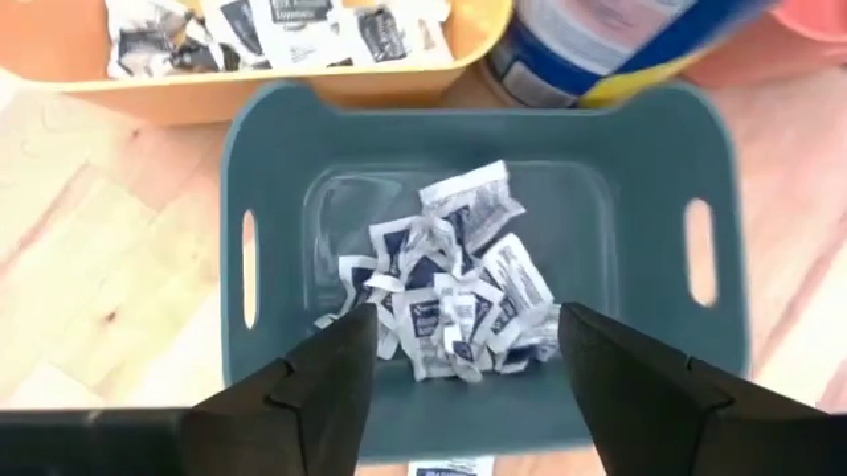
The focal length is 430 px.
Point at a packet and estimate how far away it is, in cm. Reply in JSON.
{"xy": [469, 198], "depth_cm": 22.4}
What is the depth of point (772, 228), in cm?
25.0
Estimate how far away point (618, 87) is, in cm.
19.6
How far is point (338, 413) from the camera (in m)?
0.07
